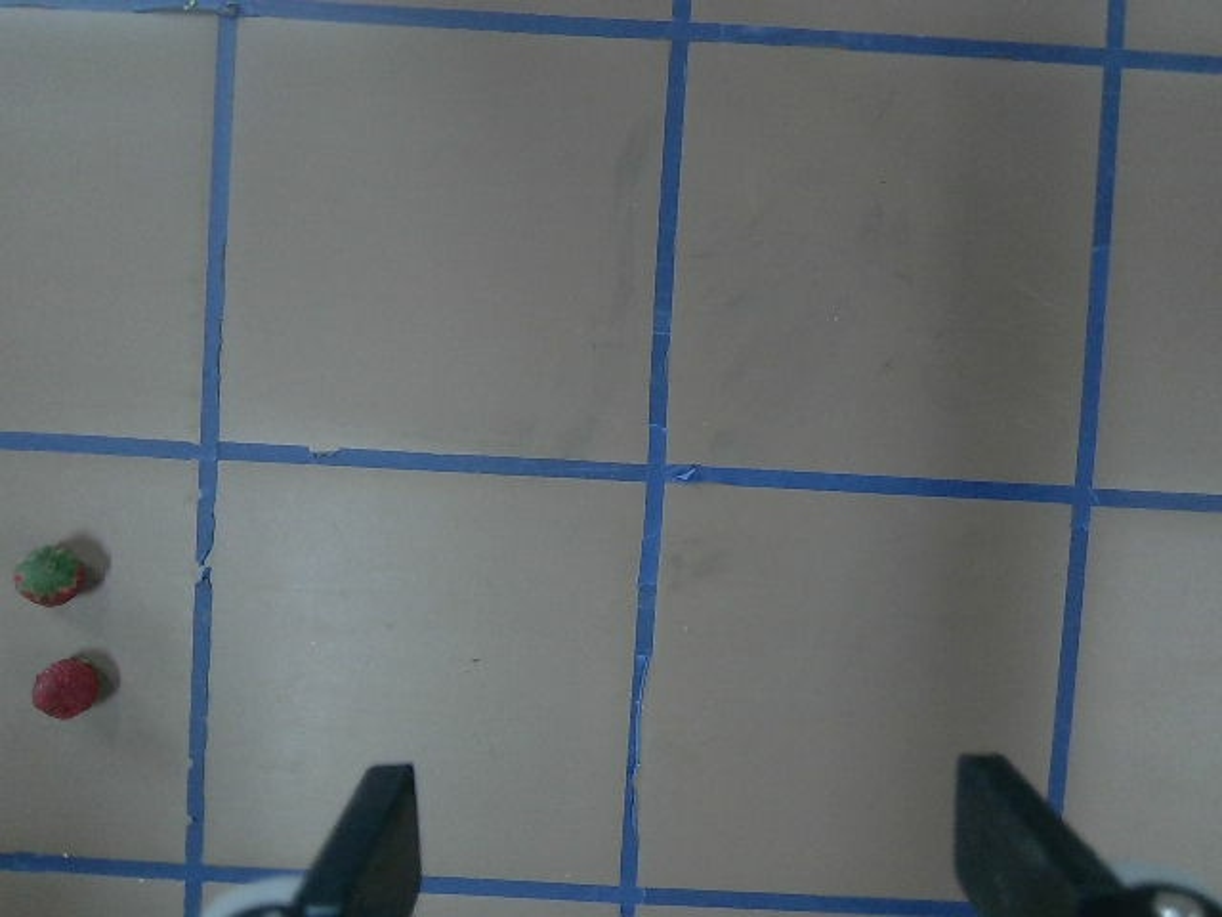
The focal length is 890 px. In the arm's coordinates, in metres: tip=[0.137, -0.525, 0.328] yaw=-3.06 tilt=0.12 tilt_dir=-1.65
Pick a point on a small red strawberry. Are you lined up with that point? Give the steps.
Small red strawberry: pixel (48, 577)
Going straight down, the gripper lands at: (632, 574)
Error right in the image ~ -0.303 m
Error up in the image ~ 0.010 m
Image right, in the arm's axes = (cos(yaw), sin(yaw)) = (cos(-3.06), sin(-3.06)) = (-0.997, -0.082)
Image up, in the arm's axes = (-sin(yaw), cos(yaw)) = (0.082, -0.997)
Move = error right * image right + error up * image up = -0.303 * (-0.997, -0.082) + 0.010 * (0.082, -0.997) = (0.303, 0.015) m
New position = tip + move = (0.137, -0.525) + (0.303, 0.015) = (0.440, -0.510) m
Length of the move = sqrt(0.303**2 + 0.015**2) = 0.303 m
Lined up (within 0.02 m)? 0.303 >= 0.02, so no
